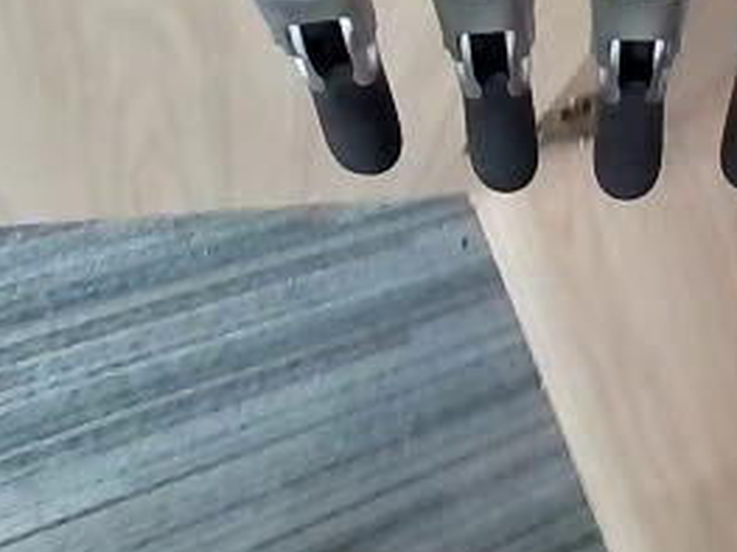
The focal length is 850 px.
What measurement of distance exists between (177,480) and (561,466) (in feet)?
0.898

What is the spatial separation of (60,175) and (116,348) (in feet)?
0.513

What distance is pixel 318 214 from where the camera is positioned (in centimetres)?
67.9

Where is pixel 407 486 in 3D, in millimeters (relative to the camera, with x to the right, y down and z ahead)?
(29, 155, 637)

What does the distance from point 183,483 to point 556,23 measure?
399 mm

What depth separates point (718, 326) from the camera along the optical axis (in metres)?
0.628

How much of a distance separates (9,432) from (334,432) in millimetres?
197

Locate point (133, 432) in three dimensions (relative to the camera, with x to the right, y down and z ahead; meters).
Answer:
(-0.149, 0.105, 0.625)

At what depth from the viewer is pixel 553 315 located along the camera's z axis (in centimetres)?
63.0

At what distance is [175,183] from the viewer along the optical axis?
1.800ft

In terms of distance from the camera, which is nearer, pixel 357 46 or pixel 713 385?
pixel 357 46

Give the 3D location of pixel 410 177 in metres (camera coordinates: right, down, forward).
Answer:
(0.030, -0.066, 0.593)

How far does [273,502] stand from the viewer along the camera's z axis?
0.624 meters

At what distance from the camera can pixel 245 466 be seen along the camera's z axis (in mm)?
627

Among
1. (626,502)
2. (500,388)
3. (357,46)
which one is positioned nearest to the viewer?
(357,46)

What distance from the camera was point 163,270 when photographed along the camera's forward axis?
0.655 metres

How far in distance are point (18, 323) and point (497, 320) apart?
0.321 metres

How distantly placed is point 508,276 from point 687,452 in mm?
197

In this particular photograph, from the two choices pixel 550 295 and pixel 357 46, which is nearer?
pixel 357 46

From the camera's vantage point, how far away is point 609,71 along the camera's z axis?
151 millimetres

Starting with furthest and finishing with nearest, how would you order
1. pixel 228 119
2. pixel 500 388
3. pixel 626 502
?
pixel 500 388
pixel 626 502
pixel 228 119

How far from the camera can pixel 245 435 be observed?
63.3cm
